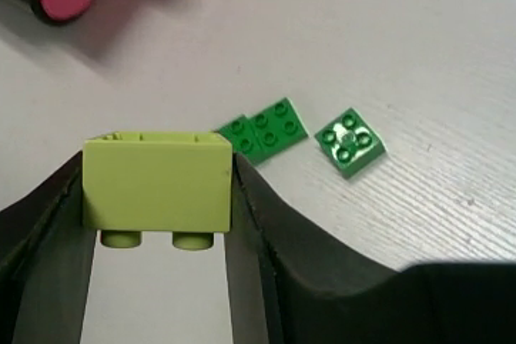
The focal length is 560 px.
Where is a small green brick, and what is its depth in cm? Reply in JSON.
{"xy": [348, 140], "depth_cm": 36.0}
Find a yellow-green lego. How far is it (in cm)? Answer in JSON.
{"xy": [148, 180], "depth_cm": 12.3}
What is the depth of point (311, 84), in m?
0.407
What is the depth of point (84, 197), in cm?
12.2
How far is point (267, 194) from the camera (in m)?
0.113
